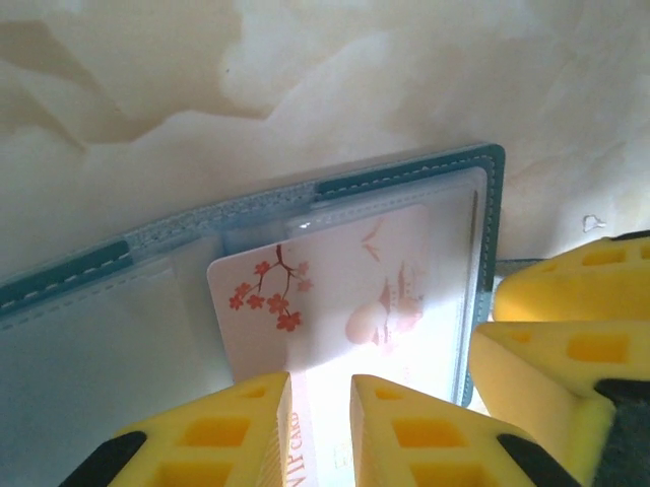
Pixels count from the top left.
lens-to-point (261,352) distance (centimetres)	9.4
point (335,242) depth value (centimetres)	9.4
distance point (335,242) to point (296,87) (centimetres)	3.5
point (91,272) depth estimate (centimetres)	7.7
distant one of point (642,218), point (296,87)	point (642,218)
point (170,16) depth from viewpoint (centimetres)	6.9
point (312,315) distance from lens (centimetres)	9.7
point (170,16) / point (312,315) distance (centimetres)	6.8
